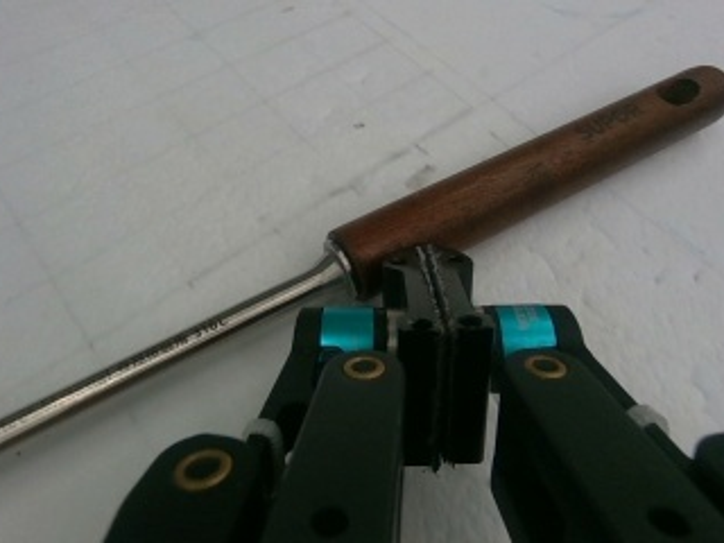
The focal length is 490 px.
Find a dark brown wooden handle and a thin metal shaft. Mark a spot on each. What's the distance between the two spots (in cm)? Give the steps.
Dark brown wooden handle: at (467, 207), depth ≈ 10.1 cm
Thin metal shaft: at (44, 412), depth ≈ 9.6 cm
Gap in the image plane ≈ 9.4 cm
Depth gap = 10.1 − 9.6 = 0.5 cm
Distance = √(gap in the image plane² + depth gap²) = √(9.4² + 0.5²) = 9.4 cm
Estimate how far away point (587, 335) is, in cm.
11.0
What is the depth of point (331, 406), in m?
0.063
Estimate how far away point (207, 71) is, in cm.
14.8
